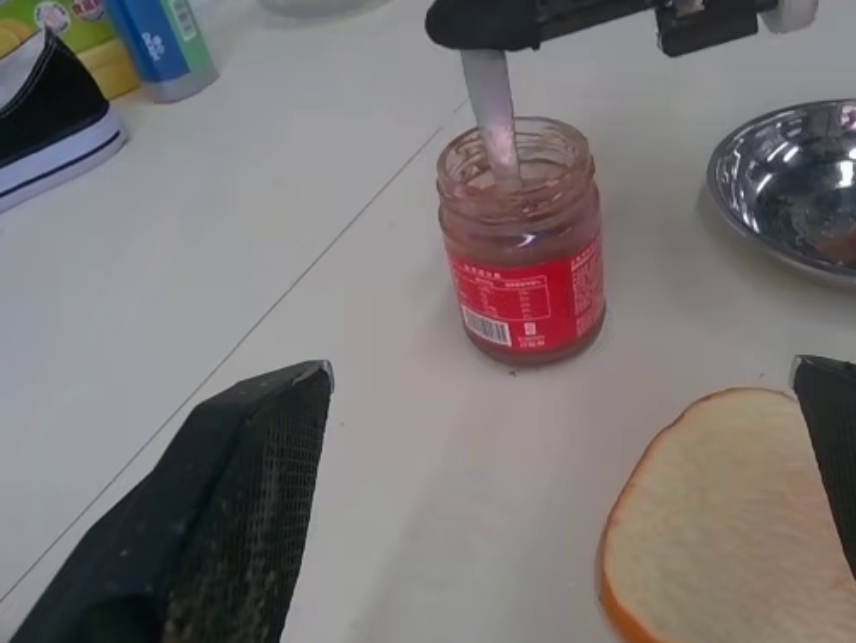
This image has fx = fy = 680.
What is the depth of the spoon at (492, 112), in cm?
20.9
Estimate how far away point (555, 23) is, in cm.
19.8
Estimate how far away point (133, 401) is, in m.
0.279
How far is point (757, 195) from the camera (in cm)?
30.7
